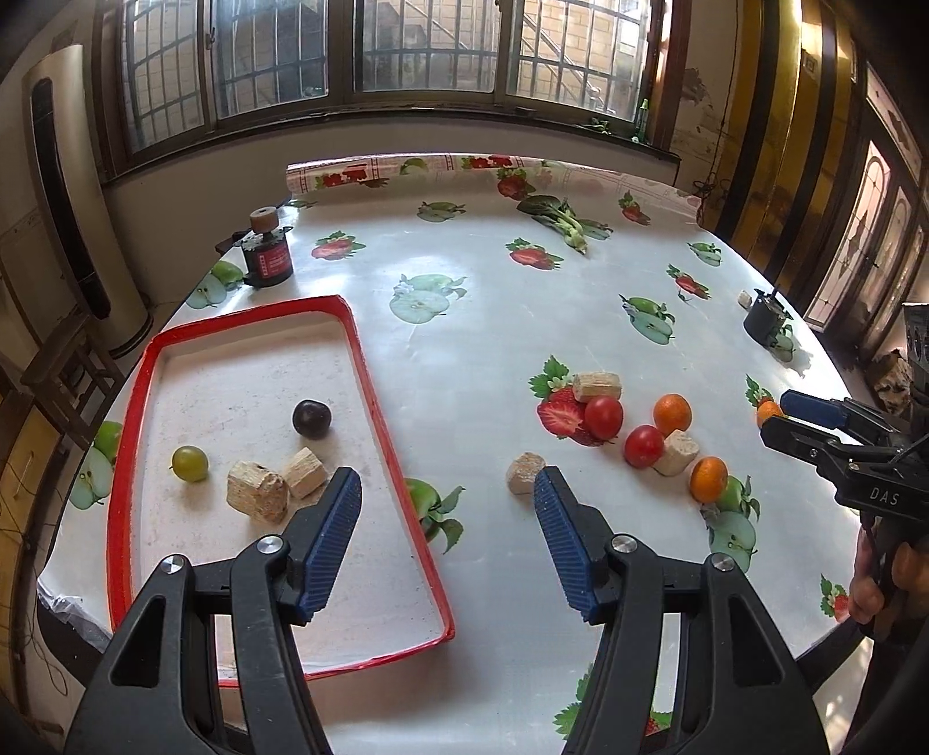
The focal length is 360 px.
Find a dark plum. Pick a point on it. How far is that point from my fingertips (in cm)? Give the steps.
Where the fingertips would meet: at (445, 474), depth ≈ 13.1 cm
Dark plum: at (312, 419), depth ≈ 23.4 cm
Ahead = object depth - fingertip depth = 23.4 - 13.1 = 10.3 cm
Right of the fingertips ≈ -9.2 cm
Down from the fingertips ≈ -0.9 cm
Total distance = √(ahead² + right² + down²) = √(10.3² + (-9.2)² + (-0.9)²) = 13.8 cm
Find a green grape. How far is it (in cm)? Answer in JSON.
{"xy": [189, 463], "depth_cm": 19.4}
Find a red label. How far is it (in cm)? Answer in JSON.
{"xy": [267, 255], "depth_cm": 36.1}
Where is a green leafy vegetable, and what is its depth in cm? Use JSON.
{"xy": [560, 218], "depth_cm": 51.7}
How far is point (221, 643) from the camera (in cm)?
13.5
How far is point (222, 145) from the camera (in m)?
1.050
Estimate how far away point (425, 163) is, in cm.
51.7
